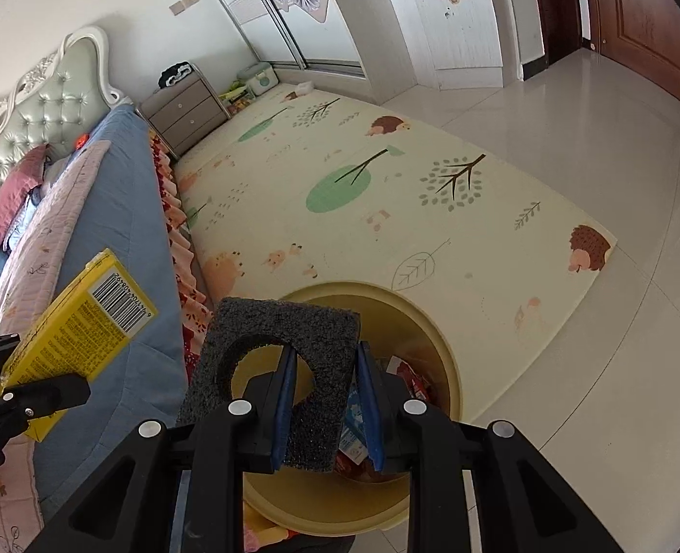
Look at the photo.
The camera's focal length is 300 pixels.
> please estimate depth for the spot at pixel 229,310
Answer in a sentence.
The spot at pixel 229,310 sits 12.9 cm from the camera.
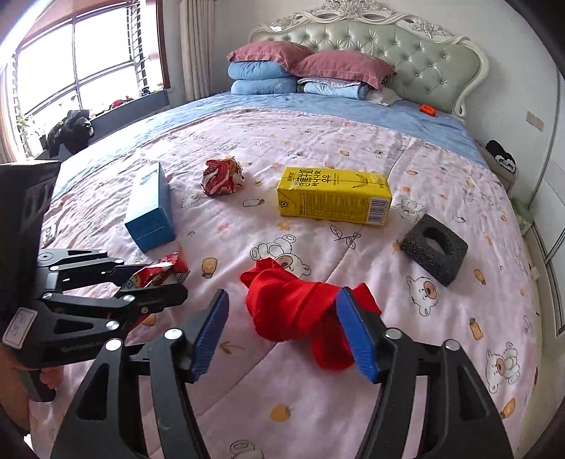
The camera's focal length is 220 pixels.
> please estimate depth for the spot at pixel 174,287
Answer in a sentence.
The spot at pixel 174,287 sits 14.2 cm from the camera.
